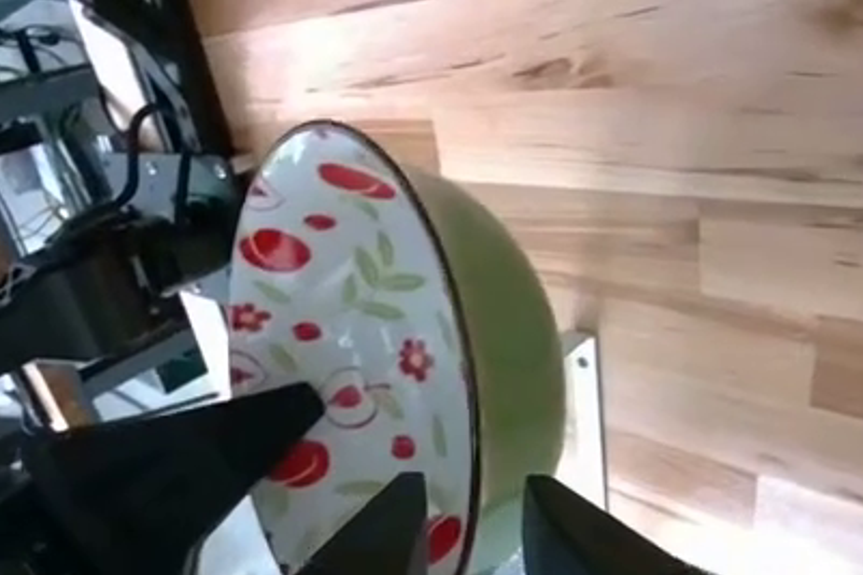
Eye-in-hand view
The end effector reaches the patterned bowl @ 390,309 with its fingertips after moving 1 inch to the left, 0 inches up and 4 inches forward.
